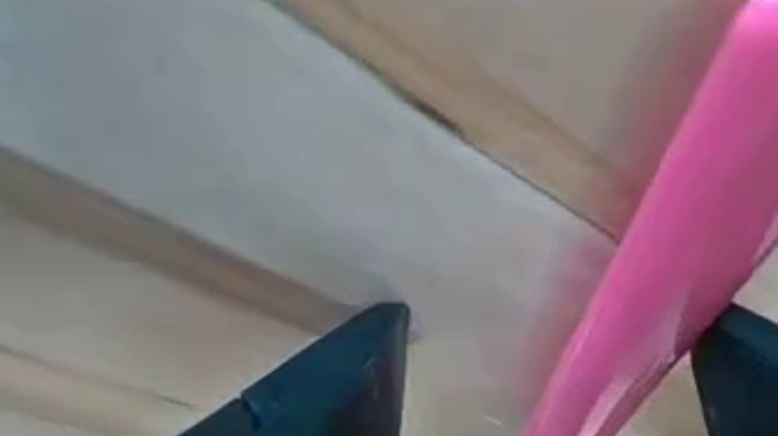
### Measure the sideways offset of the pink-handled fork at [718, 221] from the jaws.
1.6 cm right

